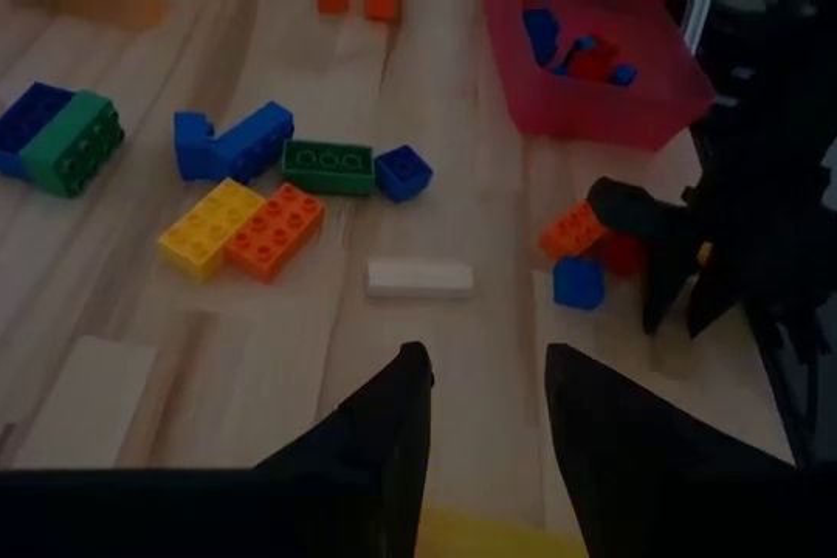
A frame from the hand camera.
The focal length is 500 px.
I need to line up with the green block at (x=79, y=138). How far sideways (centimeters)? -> 23.7 centimeters left
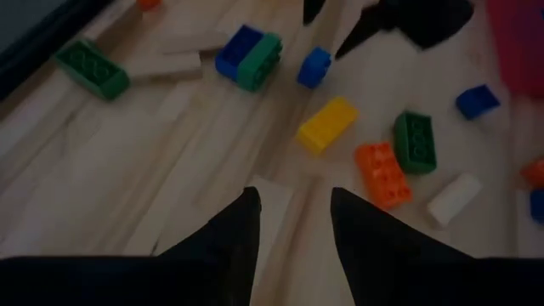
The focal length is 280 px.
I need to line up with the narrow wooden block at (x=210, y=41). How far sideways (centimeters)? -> 8.4 centimeters left
